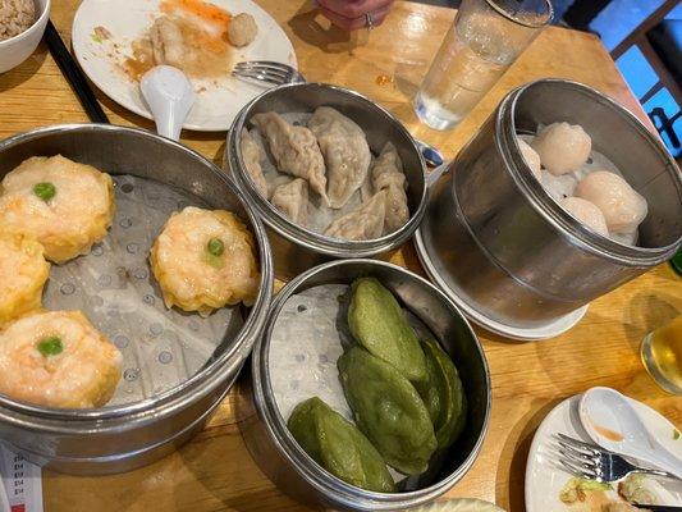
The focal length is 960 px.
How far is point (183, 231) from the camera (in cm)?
64.1
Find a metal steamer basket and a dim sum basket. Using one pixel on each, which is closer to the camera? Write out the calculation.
Metal steamer basket: at (530, 225), depth ≈ 67.2 cm
Dim sum basket: at (378, 135), depth ≈ 78.6 cm
Depths: 67.2 < 78.6
Answer: metal steamer basket
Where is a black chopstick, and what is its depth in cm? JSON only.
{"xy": [73, 74], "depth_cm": 74.6}
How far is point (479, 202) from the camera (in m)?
0.707
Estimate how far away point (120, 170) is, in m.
0.679
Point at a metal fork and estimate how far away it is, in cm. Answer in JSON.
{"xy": [293, 76], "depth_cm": 80.0}
